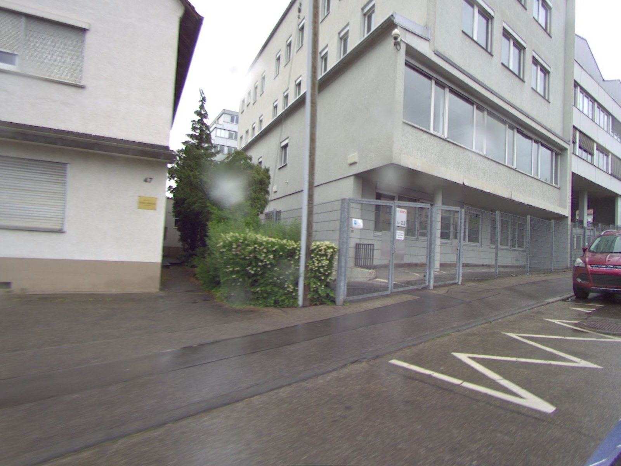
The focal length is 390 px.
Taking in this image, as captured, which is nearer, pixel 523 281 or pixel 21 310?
pixel 21 310

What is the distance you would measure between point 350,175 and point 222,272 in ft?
20.0

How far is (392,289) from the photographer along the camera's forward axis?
8716 millimetres

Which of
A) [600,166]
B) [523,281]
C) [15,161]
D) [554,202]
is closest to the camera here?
[15,161]

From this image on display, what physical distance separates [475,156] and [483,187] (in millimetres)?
1239

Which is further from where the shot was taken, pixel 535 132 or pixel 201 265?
pixel 535 132

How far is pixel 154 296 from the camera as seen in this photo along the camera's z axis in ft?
28.6

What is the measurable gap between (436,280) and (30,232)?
9.59 metres

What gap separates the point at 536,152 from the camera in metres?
20.7

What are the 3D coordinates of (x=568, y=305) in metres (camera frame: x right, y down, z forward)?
(5.62, 1.52, 8.22)

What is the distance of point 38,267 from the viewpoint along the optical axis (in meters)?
8.59

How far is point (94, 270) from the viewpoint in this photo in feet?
29.5

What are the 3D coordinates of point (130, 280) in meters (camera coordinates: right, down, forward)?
(-4.24, 1.09, 9.29)

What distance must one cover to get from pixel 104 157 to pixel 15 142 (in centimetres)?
166

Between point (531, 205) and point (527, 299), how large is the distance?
35.0ft

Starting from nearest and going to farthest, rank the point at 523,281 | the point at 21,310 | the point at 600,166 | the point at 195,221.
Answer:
the point at 21,310 → the point at 523,281 → the point at 195,221 → the point at 600,166

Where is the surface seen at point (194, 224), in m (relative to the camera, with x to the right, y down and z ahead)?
(-5.35, -0.38, 18.06)

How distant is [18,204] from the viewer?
8.50 m

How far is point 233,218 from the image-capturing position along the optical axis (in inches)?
424

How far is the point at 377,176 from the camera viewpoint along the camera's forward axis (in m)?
13.0

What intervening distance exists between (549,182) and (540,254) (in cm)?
461

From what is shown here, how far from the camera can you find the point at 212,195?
12671mm

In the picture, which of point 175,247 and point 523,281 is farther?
point 175,247
